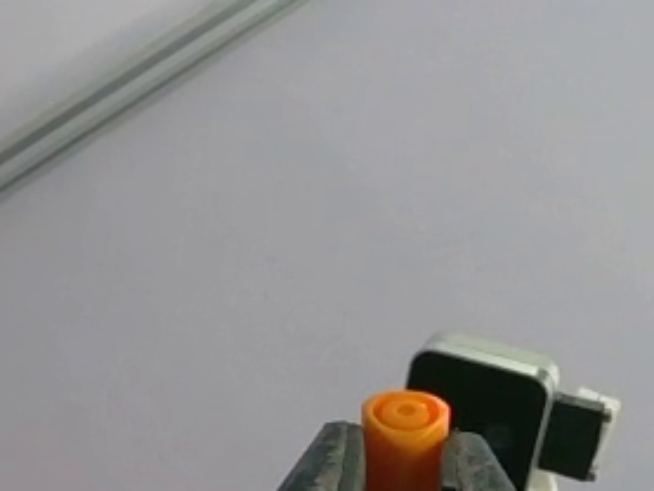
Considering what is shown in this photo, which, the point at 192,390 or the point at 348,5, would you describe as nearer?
the point at 192,390

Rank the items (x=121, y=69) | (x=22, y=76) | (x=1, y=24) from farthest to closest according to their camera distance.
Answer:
(x=121, y=69) > (x=22, y=76) > (x=1, y=24)

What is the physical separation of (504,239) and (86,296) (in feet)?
1.086

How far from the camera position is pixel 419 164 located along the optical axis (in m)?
0.831

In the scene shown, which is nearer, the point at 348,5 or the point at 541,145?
the point at 541,145

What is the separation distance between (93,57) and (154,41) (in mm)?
53

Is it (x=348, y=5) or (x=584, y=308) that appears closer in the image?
(x=584, y=308)

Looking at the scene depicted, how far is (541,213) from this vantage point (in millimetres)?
804

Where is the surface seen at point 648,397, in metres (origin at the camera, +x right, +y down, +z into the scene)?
(0.241, 0.114, 0.742)

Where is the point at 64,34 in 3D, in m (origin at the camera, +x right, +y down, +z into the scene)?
(-0.194, -0.156, 0.799)

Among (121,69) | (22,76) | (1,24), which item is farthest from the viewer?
(121,69)

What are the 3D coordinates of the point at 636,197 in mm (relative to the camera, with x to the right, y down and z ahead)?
(247, -38, 801)

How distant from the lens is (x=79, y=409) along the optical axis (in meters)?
0.785

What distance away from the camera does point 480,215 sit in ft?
2.654

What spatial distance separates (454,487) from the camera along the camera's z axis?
117mm

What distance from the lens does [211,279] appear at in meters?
0.813

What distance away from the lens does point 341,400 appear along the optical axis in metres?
0.766

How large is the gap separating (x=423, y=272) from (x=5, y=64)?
0.346 meters

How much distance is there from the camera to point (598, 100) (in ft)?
2.738

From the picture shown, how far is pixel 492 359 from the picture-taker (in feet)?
0.946

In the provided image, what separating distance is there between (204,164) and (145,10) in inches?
4.98

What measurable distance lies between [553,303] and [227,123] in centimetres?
30.5

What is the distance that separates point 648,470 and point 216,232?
1.251ft
